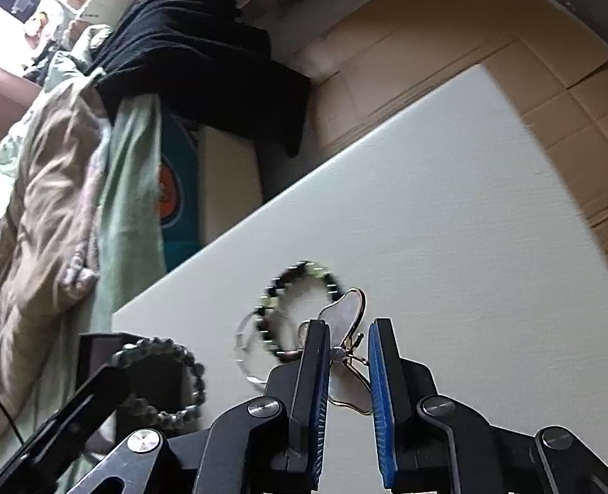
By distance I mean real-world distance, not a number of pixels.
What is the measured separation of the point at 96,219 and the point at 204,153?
0.940ft

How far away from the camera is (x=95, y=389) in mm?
157

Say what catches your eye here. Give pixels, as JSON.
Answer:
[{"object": "butterfly ornament", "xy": [348, 312]}]

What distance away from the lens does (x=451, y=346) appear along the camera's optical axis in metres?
0.17

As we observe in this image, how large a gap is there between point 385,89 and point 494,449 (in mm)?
916

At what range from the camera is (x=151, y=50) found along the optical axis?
2.265ft

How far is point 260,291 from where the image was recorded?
26.5 centimetres

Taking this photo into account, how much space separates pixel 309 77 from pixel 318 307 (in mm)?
950

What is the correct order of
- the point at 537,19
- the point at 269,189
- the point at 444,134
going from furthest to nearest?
1. the point at 269,189
2. the point at 537,19
3. the point at 444,134

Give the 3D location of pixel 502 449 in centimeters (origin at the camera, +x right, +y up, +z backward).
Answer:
(4.1, -4.4, -6.8)

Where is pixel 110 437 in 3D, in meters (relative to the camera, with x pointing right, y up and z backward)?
(-0.159, -0.153, -0.261)

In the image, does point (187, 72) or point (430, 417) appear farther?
point (187, 72)

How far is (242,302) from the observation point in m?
0.27

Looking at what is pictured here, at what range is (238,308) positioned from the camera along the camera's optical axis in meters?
0.28

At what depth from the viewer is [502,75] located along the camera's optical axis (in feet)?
2.18

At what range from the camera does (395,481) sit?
0.07 meters

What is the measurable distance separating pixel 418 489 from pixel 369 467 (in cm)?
12.5

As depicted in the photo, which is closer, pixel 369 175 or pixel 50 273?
pixel 369 175
